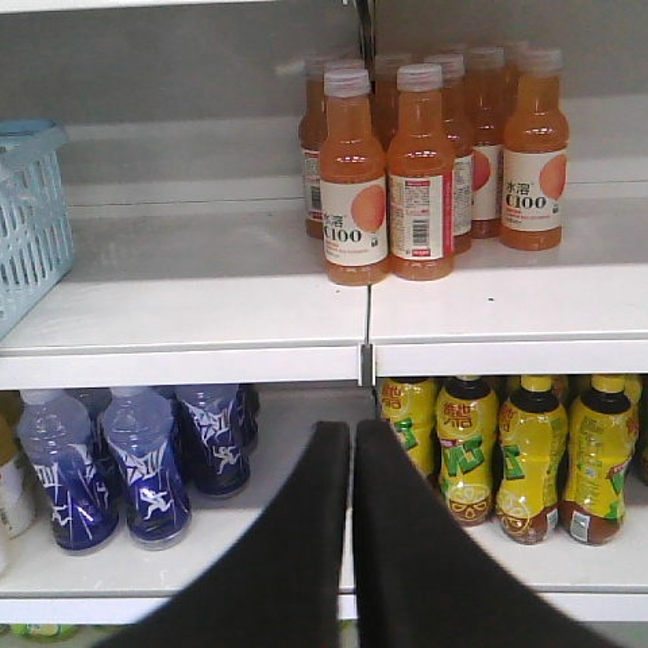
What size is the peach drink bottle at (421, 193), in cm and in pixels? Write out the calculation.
True size: about 19.8 cm
Edge pixels: (421, 64), (421, 280)
Apparent size = 280 - 64 = 216 px
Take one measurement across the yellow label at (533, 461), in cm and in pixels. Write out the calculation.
True size: about 5.4 cm
Edge pixels: (504, 458), (557, 464)
Apparent size = sqrt((557 - 504)^2 + (464 - 458)^2) = 53 px
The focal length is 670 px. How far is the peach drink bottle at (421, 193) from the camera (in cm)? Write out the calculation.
Depth = focal length * true size / apparent size = 670 * 19.8 / 216 = 61.4 cm
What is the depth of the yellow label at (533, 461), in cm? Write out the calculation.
Depth = focal length * true size / apparent size = 670 * 5.4 / 53 = 68.3 cm
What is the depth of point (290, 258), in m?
0.723
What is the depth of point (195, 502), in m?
0.815
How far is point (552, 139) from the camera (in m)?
0.659
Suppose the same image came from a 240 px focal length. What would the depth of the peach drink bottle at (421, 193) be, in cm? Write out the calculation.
Depth = focal length * true size / apparent size = 240 * 19.8 / 216 = 22.0 cm
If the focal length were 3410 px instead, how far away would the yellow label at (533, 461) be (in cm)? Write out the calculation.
Depth = focal length * true size / apparent size = 3410 * 5.4 / 53 = 347.4 cm
